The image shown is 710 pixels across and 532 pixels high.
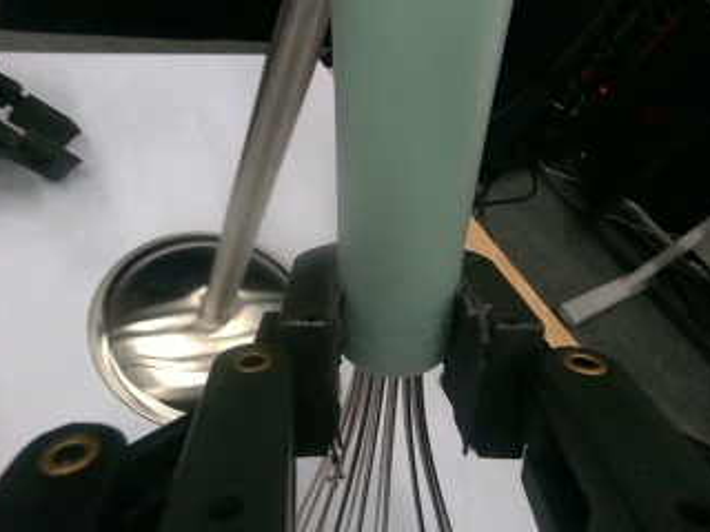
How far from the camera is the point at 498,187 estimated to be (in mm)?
1742

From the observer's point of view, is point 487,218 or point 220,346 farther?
point 487,218

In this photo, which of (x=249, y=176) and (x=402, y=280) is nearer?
(x=402, y=280)

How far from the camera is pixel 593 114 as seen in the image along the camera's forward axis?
71.33 inches

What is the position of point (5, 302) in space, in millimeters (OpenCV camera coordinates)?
(-204, 21, 273)

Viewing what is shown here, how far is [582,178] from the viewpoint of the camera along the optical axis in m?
1.940

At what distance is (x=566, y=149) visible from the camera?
6.503 ft

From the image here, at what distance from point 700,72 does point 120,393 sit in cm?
177.3

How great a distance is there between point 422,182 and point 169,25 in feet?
5.115

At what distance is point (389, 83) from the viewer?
66 millimetres

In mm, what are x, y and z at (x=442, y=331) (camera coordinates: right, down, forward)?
(16, 12, 90)

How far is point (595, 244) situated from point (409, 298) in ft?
6.124

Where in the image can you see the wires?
[376, 453]

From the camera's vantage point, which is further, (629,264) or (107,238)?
(629,264)

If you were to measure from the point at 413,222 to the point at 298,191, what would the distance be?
353 millimetres

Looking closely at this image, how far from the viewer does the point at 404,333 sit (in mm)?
87

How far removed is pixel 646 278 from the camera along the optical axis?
1.552 metres

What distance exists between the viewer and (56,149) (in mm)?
312
